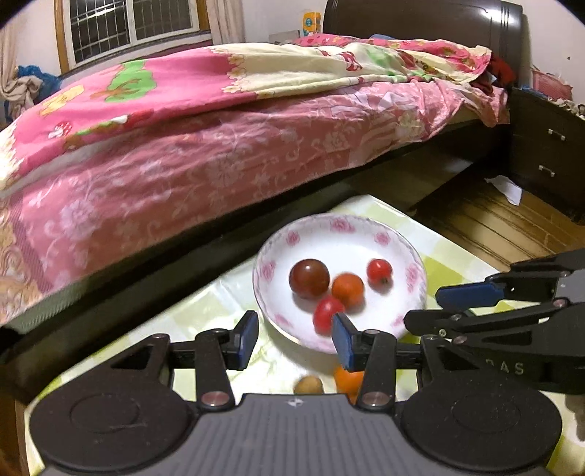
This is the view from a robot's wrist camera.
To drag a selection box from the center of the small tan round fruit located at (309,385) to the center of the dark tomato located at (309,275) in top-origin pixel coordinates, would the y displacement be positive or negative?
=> negative
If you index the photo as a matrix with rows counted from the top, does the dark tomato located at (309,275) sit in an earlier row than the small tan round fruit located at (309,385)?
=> yes
